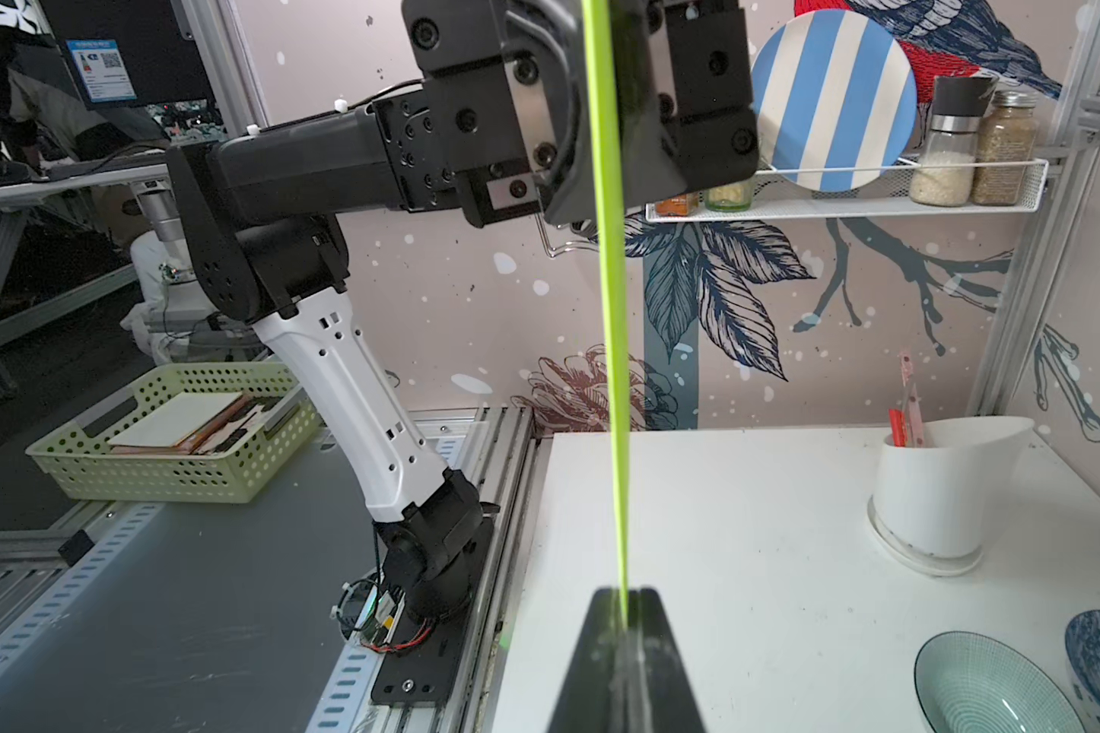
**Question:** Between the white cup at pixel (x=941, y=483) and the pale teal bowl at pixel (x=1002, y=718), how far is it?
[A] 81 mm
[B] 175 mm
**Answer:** [B] 175 mm

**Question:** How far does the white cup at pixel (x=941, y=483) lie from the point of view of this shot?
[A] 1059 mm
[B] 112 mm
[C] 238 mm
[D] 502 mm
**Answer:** [D] 502 mm

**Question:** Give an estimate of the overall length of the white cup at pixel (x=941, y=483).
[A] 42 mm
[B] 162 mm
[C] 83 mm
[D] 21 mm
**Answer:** [B] 162 mm

